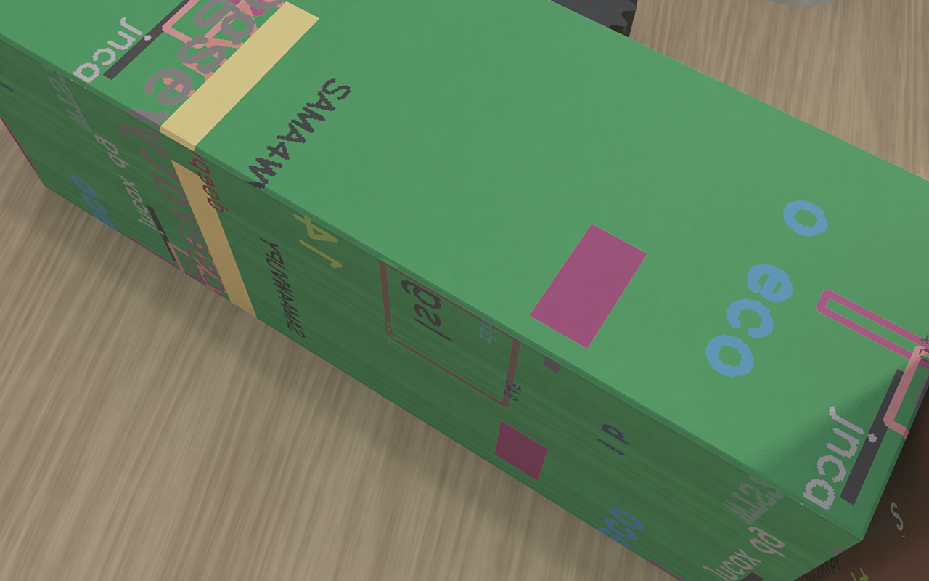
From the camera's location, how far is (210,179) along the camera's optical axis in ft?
0.605

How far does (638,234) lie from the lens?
0.171 metres

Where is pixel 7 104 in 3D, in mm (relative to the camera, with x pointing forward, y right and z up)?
(220, -108, 44)

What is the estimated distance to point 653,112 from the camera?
184 mm

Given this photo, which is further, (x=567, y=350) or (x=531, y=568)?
(x=531, y=568)

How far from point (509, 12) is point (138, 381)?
0.127 meters

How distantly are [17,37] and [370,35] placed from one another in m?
0.071

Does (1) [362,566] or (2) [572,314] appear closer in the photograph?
(2) [572,314]

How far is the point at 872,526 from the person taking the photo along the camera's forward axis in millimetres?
172

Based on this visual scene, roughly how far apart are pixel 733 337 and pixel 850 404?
0.022 metres

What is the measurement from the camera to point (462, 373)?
7.42 inches

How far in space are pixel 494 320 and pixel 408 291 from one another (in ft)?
0.062

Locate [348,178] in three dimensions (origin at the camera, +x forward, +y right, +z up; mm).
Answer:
(175, -22, 21)

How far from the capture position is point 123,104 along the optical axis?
0.182 m

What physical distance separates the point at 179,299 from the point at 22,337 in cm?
4.0

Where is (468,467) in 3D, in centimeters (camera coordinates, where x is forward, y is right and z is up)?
(22.5, 0.1, -4.2)

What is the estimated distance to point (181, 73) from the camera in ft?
0.610

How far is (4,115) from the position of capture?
0.749 feet

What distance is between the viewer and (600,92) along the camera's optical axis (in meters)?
0.186

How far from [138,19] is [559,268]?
10.2cm
